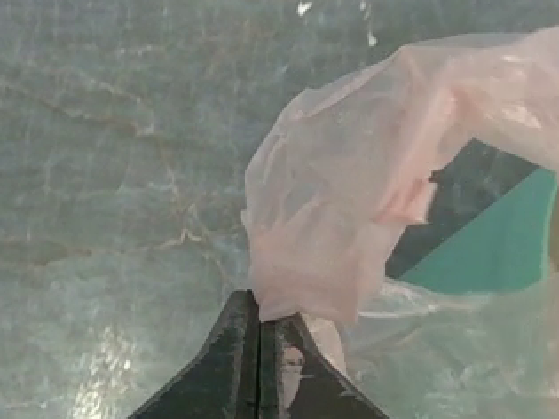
| the spot at (165, 36) observed depth | 471 millimeters |
| the spot at (41, 142) depth estimate | 448 millimeters |
| the spot at (327, 73) distance to camera | 477 millimeters |
| the spot at (327, 73) to the spot at (59, 224) dist | 185 millimeters |
